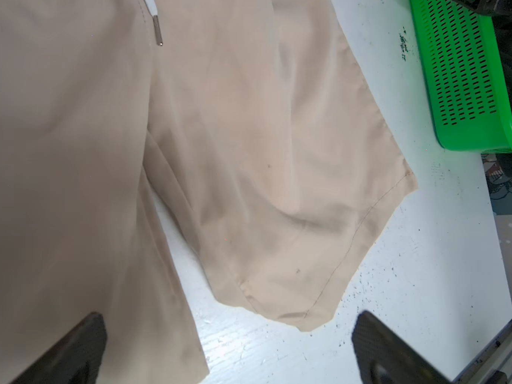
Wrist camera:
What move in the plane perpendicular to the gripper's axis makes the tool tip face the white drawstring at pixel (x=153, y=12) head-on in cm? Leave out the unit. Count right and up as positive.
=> [-4.9, 10.5]
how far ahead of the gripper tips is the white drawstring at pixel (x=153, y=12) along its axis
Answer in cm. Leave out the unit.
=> 14.2
